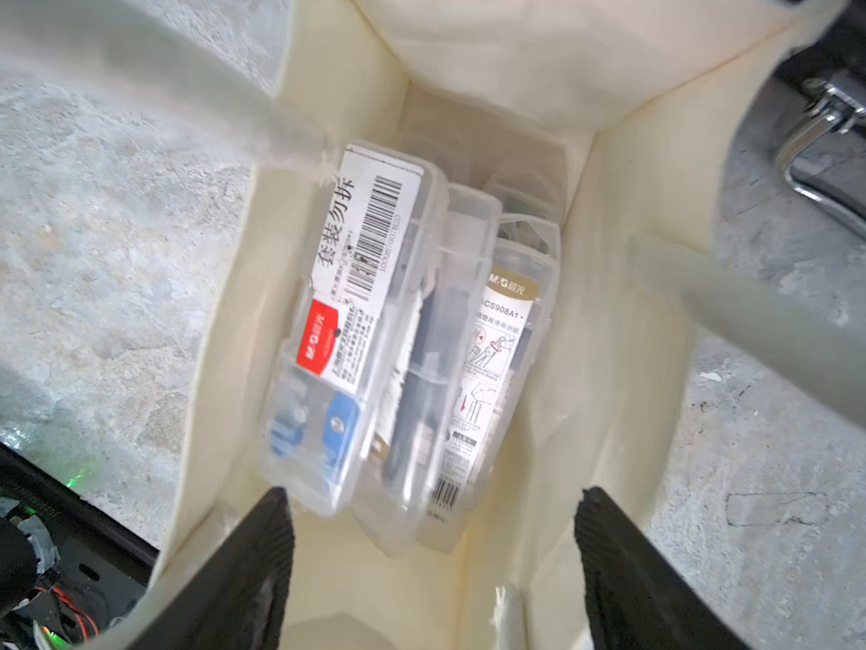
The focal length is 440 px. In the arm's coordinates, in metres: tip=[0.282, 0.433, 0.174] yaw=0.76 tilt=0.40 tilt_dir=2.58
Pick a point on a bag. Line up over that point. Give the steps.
Bag: at (500, 19)
Where the gripper would land: (446, 389)
Error right in the image: about 0.016 m
Error up in the image: about 0.111 m
Image right, in the arm's axes = (cos(yaw), sin(yaw)) = (cos(0.76), sin(0.76)) = (0.725, 0.689)
Image up, in the arm's axes = (-sin(yaw), cos(yaw)) = (-0.689, 0.725)
Move = error right * image right + error up * image up = 0.016 * (0.725, 0.689) + 0.111 * (-0.689, 0.725) = (-0.065, 0.091) m
Goal = tip + move = (0.282, 0.433) + (-0.065, 0.091) = (0.217, 0.524) m
Distance to move = sqrt((-0.065)^2 + 0.091^2) = 0.112 m
Lined up to begin with (within 0.02 m)? 0.112 >= 0.02, so no
